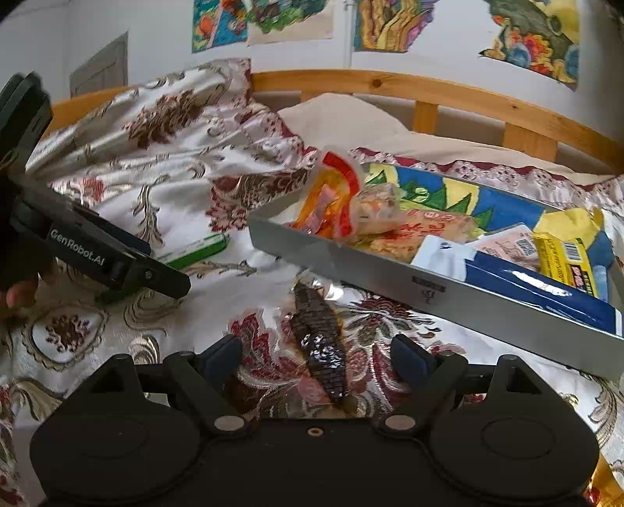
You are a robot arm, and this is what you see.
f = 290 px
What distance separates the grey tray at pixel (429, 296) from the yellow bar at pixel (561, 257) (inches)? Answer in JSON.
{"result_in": 4.5}
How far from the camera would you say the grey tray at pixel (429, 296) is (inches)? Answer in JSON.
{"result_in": 6.9}
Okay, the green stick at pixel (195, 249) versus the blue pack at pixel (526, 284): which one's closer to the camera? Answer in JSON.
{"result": "blue pack"}
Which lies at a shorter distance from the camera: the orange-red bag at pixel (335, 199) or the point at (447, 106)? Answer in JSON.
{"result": "orange-red bag at pixel (335, 199)"}
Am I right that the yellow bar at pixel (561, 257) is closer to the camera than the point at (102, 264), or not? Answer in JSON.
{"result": false}
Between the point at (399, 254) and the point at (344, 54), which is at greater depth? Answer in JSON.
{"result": "point at (344, 54)"}
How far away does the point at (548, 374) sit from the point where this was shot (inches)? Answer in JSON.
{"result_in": 4.8}
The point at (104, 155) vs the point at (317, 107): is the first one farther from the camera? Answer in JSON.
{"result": false}
